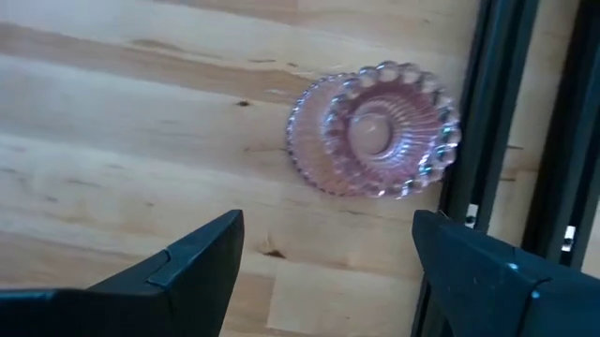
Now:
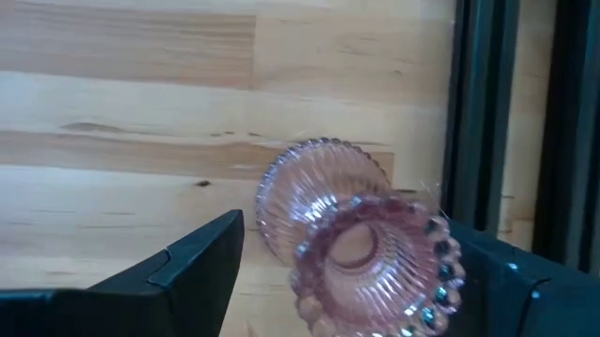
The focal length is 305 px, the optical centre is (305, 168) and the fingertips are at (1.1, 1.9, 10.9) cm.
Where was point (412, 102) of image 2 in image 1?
[435, 50]
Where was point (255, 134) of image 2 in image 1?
[293, 64]
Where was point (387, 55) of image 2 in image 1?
[419, 5]
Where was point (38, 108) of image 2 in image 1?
[112, 23]
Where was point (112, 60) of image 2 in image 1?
out of view
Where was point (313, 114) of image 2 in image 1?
[347, 52]
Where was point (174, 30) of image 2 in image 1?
out of view
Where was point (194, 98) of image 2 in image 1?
[243, 27]
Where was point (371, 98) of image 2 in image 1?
[400, 43]
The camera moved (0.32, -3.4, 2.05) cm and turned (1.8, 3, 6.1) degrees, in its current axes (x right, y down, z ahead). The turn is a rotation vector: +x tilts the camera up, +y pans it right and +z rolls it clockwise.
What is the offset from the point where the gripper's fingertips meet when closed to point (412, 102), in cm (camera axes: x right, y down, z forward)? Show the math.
Match in image 1: (435, 50)
Lens distortion: small
Without the rotation = (435, 50) rotated by (-1.8, -3, -6.1) degrees = (403, 51)
Parallax in y = 51 − 102 = -51 px
Pixels from centre = 51 − 168 = -117 px
Depth = (focal length × move down − pixels from centre × move ahead) ÷ parallax = (305 × (-3.4) − (-117) × 2.05) ÷ (-51) = (-1037 − (-239.85)) ÷ (-51) = -797.15 ÷ (-51) = 15.6 cm
Right of the camera = (x − centre x) × depth ÷ focal length = (412 − 305) × 15.6 ÷ 305 = 5.5 cm
Down from the camera = (y − centre y) × depth ÷ focal length = (102 − 168) × 15.6 ÷ 305 = -3.4 cm
From the fingertips = (right, down, depth) − fingertips = (5.5, -3.4, 15.6) − (1.1, 1.9, 10.9) = (4.4, -5.3, 4.7) cm
If I closed now, would that point be between the fingertips? no
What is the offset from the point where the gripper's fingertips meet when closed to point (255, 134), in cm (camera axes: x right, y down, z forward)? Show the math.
Match in image 1: (293, 64)
Lens distortion: small
Without the rotation = (293, 64) rotated by (-1.8, -3, -6.1) degrees = (267, 77)
Parallax in y = 77 − 134 = -57 px
Pixels from centre = 77 − 168 = -91 px
Depth = (focal length × move down − pixels from centre × move ahead) ÷ parallax = (305 × (-3.4) − (-91) × 2.05) ÷ (-57) = (-1037 − (-186.55)) ÷ (-57) = -850.45 ÷ (-57) = 14.9 cm
Right of the camera = (x − centre x) × depth ÷ focal length = (255 − 305) × 14.9 ÷ 305 = -2.4 cm
Down from the camera = (y − centre y) × depth ÷ focal length = (134 − 168) × 14.9 ÷ 305 = -1.7 cm
From the fingertips = (right, down, depth) − fingertips = (-2.4, -1.7, 14.9) − (1.1, 1.9, 10.9) = (-3.5, -3.6, 4.0) cm
If I closed now, would that point be between the fingertips? no
